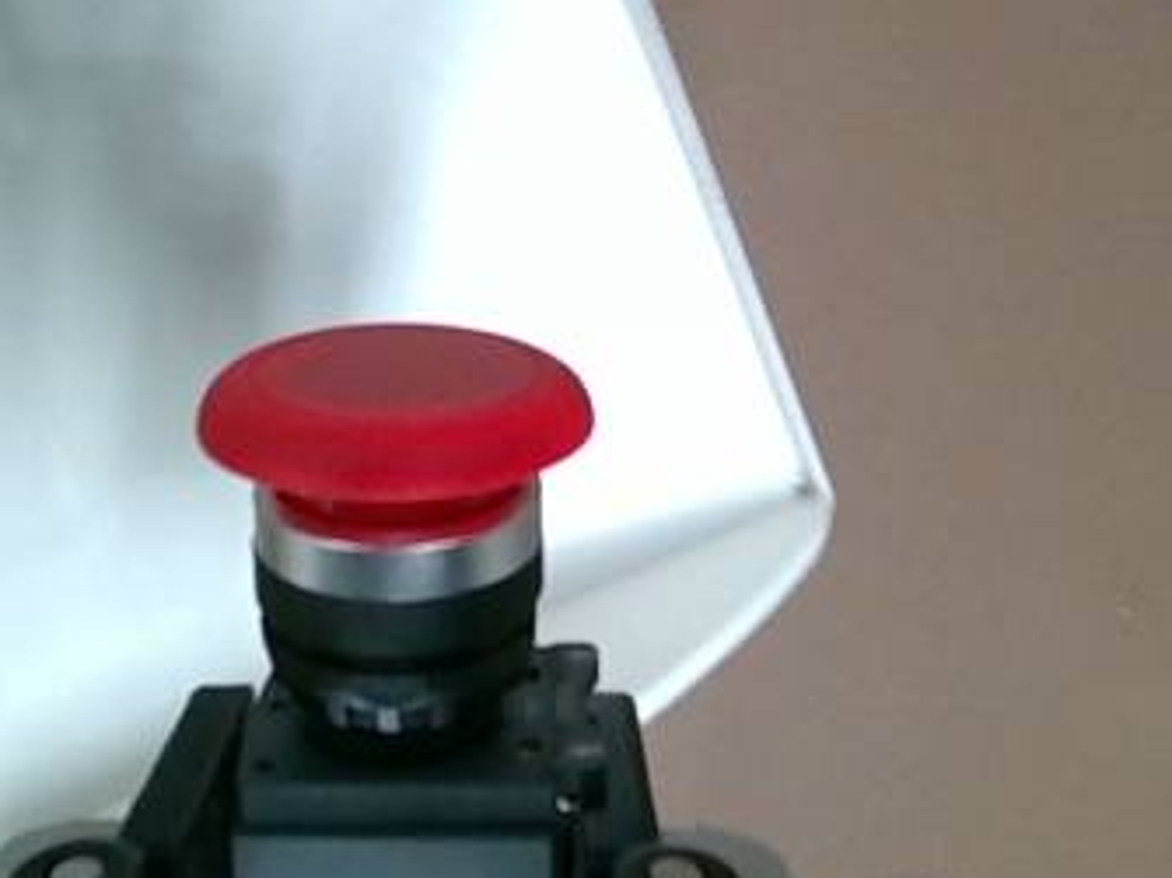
**Question:** How wide is the red cap located at 386,432, so I know how far to open the claw?
**Answer:** About 3.8cm.

**Question:** Distance of the red cap located at 386,432 from the lens?
**Answer:** About 12.6cm.

